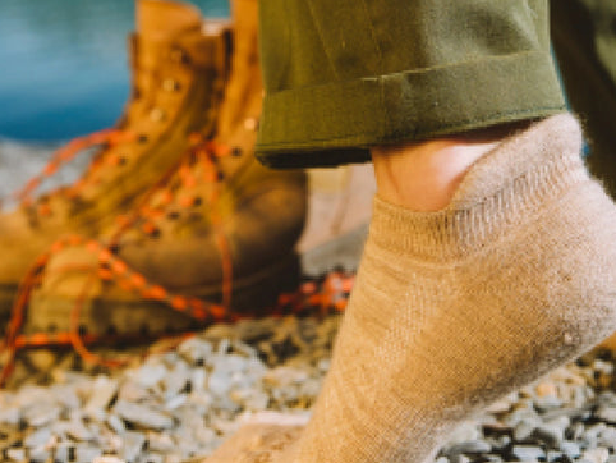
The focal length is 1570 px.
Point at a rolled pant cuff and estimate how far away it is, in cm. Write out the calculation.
Location: (404, 108)
Edges: (258, 136), (555, 79)
Size in pixels = sqrt((555 - 258)^2 + (136 - 79)^2) = 302 px
Physical size ≈ 11.3 cm
Distance = focal length * physical size / size in pixels = 1570 * 11.3 / 302 = 58.7 cm
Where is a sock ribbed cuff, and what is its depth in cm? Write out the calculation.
Location: (490, 193)
Edges: (382, 247), (582, 142)
Size in pixels = sqrt((582 - 382)^2 + (247 - 142)^2) = 226 px
Physical size ≈ 8.8 cm
Distance = focal length * physical size / size in pixels = 1570 * 8.8 / 226 = 61.1 cm
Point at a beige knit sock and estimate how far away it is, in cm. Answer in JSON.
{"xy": [440, 334], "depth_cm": 61.9}
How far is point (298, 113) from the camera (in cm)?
61.1
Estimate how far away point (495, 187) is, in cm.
60.3
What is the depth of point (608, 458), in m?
0.713
